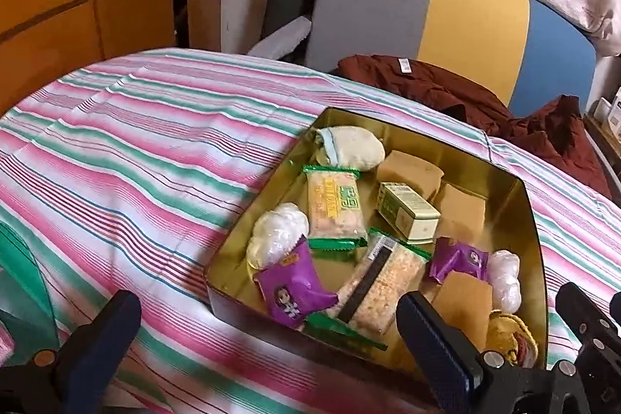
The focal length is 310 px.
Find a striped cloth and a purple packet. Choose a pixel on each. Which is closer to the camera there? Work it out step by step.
Striped cloth: at (126, 167), depth ≈ 33.5 cm
Purple packet: at (293, 291), depth ≈ 20.4 cm
Compare the depths: 20.4 < 33.5
Answer: purple packet
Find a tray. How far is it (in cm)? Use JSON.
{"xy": [509, 226], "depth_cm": 28.2}
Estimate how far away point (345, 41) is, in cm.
91.0
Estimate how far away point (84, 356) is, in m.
0.064
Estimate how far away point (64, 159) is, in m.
0.347
